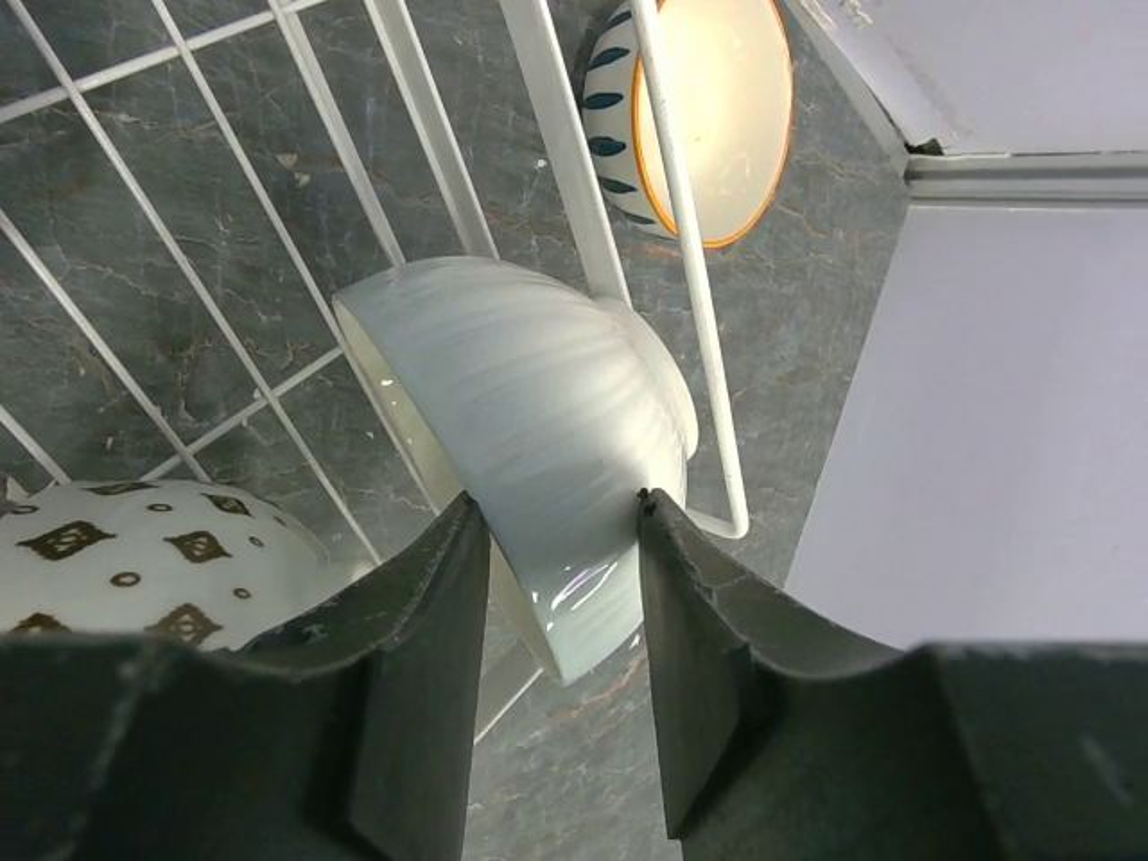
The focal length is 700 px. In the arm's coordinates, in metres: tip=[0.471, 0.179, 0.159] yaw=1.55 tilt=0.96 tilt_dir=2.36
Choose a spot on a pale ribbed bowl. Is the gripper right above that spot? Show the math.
Pale ribbed bowl: pixel (531, 395)
Going straight down, the gripper lands at: (565, 511)
Error right in the picture: about -0.006 m
Error up in the picture: about 0.025 m
Picture right, in the arm's axes = (cos(yaw), sin(yaw)) = (cos(1.55), sin(1.55)) = (0.021, 1.000)
Picture up, in the arm's axes = (-sin(yaw), cos(yaw)) = (-1.000, 0.021)
Move = error right * picture right + error up * picture up = -0.006 * (0.021, 1.000) + 0.025 * (-1.000, 0.021) = (-0.025, -0.005) m
Goal = tip + move = (0.471, 0.179) + (-0.025, -0.005) = (0.446, 0.174) m
Length of the move = sqrt((-0.025)^2 + (-0.005)^2) = 0.025 m
Lined up (within 0.02 m)? 0.025 >= 0.02, so no
